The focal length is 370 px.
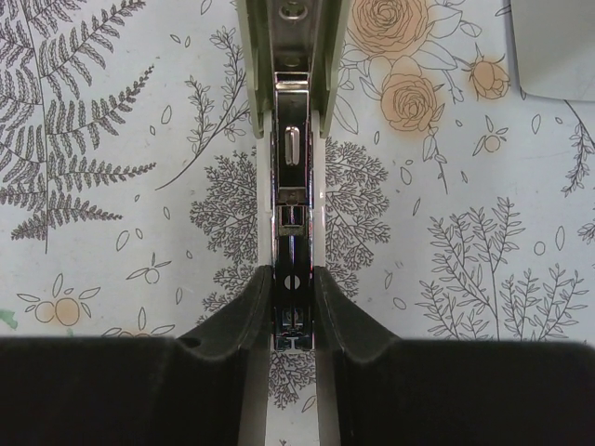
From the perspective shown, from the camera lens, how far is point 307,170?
0.13 meters

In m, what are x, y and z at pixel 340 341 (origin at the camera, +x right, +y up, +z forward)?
(0.009, -0.023, 0.073)

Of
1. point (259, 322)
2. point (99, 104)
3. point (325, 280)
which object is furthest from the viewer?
point (99, 104)

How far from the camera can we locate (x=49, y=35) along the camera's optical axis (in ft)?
0.52

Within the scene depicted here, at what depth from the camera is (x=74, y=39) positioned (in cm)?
15.9

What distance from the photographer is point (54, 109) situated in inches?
6.29

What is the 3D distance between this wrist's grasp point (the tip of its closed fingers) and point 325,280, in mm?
29

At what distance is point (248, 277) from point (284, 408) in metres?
0.06

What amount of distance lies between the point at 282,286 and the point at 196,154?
2.87 inches

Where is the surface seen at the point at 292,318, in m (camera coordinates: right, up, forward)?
(-0.002, -0.034, 0.136)

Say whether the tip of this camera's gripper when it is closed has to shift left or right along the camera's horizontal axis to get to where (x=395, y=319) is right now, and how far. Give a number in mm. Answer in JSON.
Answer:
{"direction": "right", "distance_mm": 47}

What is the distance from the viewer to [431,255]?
17.1 cm

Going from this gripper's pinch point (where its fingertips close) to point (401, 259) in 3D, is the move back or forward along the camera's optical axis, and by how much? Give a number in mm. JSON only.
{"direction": "forward", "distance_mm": 21}

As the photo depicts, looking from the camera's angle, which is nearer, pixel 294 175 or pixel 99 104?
pixel 294 175

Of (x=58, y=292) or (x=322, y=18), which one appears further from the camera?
(x=58, y=292)

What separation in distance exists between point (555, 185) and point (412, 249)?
76mm

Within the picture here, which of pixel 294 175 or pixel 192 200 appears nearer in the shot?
pixel 294 175

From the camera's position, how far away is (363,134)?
0.17m

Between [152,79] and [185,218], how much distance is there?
0.209 ft

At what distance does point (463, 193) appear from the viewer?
17.0 centimetres

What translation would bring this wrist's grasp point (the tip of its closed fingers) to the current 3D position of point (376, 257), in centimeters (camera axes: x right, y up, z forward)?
(3.8, 0.5, 2.0)

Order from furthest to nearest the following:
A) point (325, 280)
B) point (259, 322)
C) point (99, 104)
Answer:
point (99, 104) → point (325, 280) → point (259, 322)

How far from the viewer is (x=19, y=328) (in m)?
0.16

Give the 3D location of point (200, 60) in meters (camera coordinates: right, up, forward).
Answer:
(-0.043, 0.074, 0.162)

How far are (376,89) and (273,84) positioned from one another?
7.3 centimetres

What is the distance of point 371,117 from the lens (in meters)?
0.17

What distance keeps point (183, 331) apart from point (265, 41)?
0.13 m
